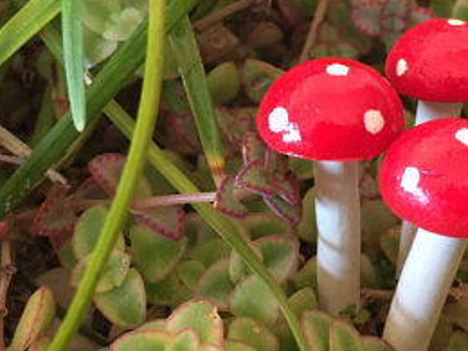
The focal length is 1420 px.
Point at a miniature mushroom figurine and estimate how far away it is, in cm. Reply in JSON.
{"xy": [445, 216], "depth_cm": 19.3}
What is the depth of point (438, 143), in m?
0.196
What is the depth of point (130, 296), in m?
0.214
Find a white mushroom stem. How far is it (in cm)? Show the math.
Location: (420, 119)
Edges: (398, 270), (438, 101)
Size in pixels = √((438 - 398)² + (270 - 101)²) = 174 px
Real size ≈ 2.7 cm
Distance from the camera = focal length · real size / size in pixels = 1420 · 2.7 / 174 = 22.0 cm
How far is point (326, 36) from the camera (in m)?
0.253
